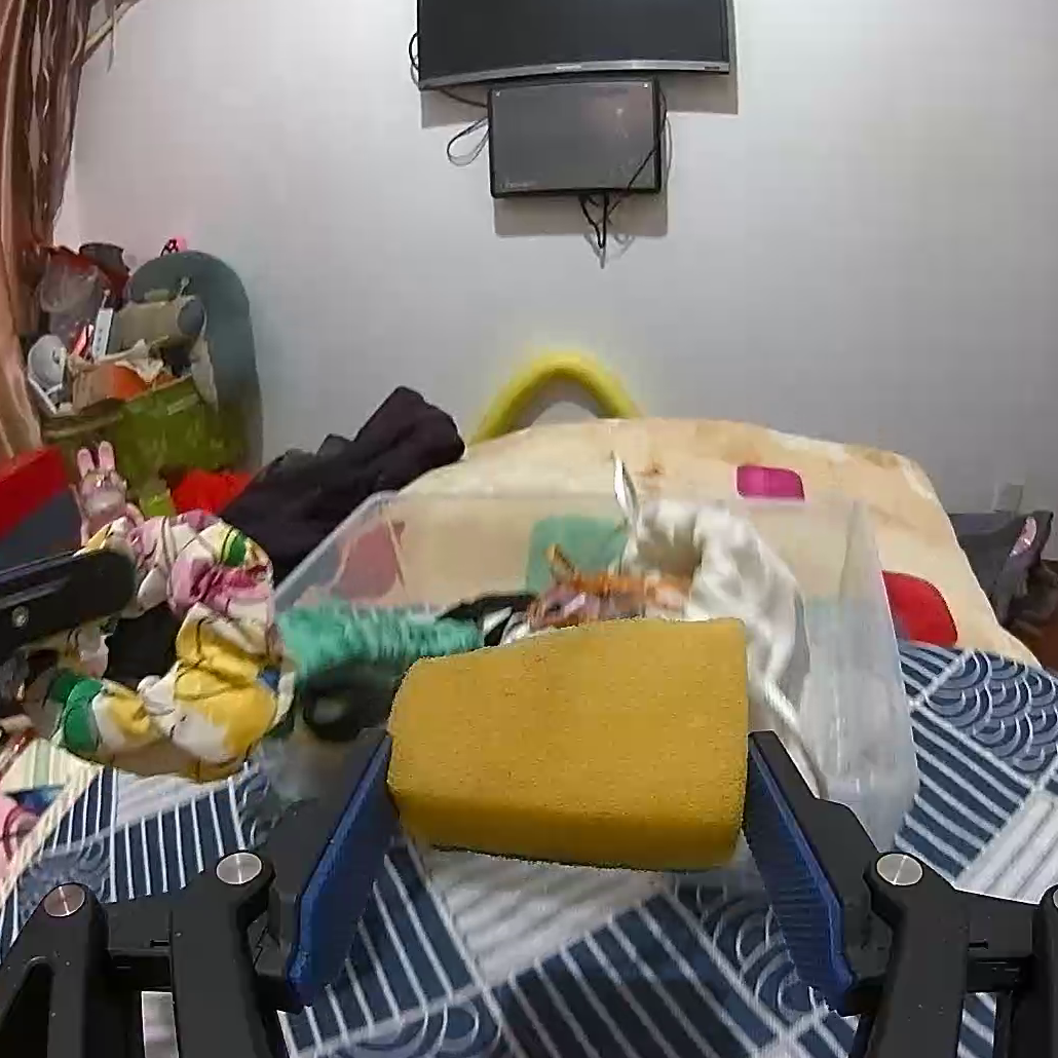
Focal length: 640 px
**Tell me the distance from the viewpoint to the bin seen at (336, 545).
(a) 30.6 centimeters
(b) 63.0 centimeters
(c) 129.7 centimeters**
a

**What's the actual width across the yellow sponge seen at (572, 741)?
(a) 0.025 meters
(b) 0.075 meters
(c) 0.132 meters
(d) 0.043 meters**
d

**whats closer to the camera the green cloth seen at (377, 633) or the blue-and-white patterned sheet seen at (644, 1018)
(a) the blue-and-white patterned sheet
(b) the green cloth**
a

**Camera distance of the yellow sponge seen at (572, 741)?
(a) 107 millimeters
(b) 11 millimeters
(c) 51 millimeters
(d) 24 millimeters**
a

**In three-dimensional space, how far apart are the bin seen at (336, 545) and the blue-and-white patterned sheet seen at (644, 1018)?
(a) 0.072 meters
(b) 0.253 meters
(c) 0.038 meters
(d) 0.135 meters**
b

